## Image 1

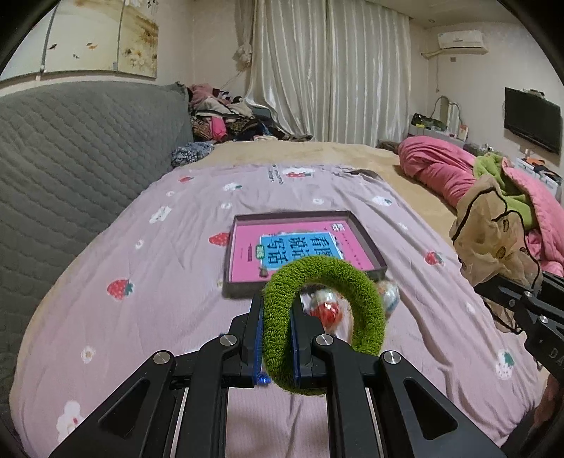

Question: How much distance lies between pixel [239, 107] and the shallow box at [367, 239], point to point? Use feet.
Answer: roughly 6.5 ft

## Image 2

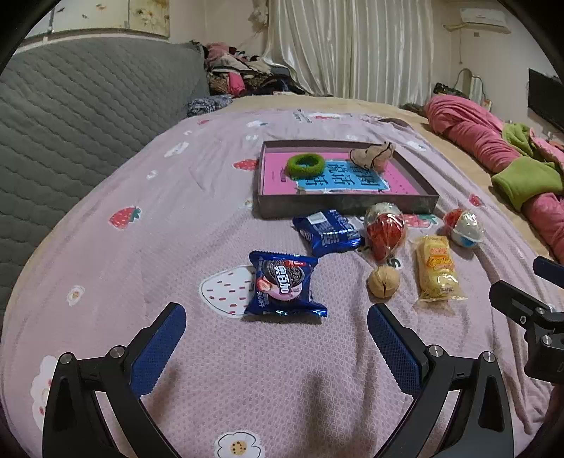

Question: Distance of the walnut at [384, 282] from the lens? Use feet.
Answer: roughly 0.6 ft

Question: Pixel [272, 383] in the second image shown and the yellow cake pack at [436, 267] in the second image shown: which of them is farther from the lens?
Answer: the yellow cake pack at [436, 267] in the second image shown

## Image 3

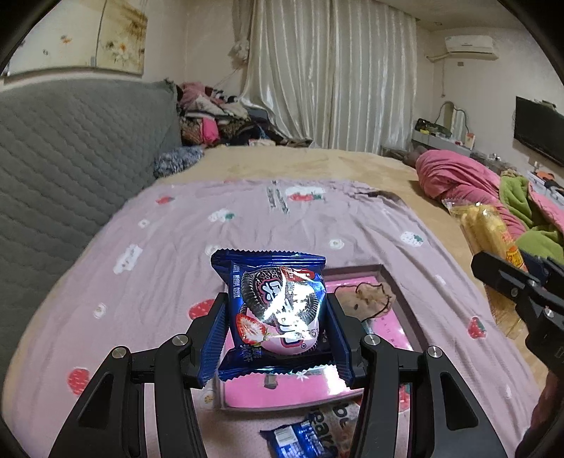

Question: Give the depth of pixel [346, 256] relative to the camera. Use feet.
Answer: roughly 1.5 ft

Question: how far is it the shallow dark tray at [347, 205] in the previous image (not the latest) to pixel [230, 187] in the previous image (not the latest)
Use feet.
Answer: roughly 0.6 ft

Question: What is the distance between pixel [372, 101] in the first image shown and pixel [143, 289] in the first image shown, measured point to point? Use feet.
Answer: roughly 10.3 ft

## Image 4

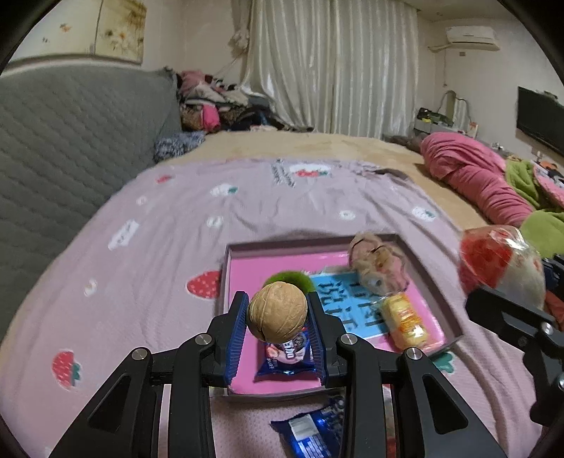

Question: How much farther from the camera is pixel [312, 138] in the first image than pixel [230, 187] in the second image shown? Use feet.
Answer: 6.8 ft

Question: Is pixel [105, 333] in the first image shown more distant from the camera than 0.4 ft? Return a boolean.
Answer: true

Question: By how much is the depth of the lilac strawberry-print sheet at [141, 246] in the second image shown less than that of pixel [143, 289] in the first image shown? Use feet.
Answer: 0.3 ft

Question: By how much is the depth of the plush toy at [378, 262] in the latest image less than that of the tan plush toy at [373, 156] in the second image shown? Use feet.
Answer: 0.2 ft

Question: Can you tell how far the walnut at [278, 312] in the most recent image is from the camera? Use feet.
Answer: roughly 0.3 ft

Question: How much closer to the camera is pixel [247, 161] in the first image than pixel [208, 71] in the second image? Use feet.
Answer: 0.8 ft

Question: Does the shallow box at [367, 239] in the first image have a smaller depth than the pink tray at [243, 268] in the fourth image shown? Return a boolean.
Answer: false

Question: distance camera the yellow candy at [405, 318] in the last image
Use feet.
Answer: roughly 0.7 ft

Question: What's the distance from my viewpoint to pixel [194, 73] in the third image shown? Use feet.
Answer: roughly 5.9 ft

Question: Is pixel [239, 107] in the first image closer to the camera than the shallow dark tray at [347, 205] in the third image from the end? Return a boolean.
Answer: false

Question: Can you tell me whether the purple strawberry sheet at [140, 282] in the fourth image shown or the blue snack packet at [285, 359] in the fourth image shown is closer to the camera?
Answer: the blue snack packet

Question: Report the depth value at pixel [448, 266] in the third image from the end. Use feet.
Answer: roughly 0.6 ft

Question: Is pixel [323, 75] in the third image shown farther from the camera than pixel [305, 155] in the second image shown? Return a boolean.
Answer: true

